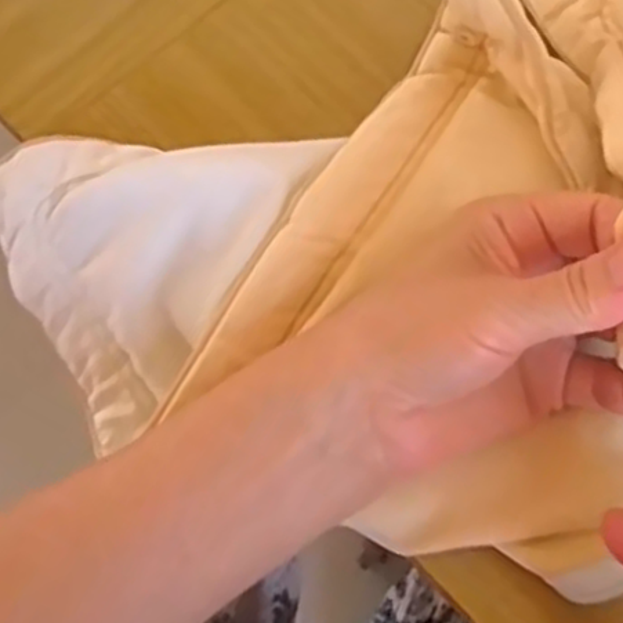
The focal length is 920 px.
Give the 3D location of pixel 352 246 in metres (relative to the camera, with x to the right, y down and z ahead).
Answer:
(0.014, -0.022, 0.306)

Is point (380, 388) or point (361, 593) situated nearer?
point (380, 388)

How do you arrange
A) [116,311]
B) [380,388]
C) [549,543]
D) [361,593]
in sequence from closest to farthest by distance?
[380,388] → [549,543] → [116,311] → [361,593]

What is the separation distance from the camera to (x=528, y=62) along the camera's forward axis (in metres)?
0.31

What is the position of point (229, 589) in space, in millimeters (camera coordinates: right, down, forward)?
(-24, 83, 306)

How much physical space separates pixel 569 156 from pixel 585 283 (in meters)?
0.07

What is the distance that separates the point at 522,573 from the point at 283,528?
0.251ft

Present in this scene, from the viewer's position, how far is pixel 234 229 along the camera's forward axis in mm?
317

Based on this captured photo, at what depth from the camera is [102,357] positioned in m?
0.36

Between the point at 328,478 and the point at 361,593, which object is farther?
the point at 361,593

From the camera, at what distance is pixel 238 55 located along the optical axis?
1.193 ft

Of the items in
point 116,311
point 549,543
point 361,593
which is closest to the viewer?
point 549,543

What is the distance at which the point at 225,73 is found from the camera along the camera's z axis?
1.186 feet

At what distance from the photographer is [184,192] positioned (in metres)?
0.32

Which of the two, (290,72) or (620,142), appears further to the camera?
(290,72)

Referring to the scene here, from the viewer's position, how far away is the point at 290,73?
1.188ft

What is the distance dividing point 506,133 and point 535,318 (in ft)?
0.34

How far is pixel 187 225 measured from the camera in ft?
1.06

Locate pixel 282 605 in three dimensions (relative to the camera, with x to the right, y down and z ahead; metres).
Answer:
(-0.016, 0.174, 0.605)

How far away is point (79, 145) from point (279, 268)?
9.5 cm

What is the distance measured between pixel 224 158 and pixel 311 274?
5.2cm

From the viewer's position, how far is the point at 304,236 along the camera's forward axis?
0.30 meters
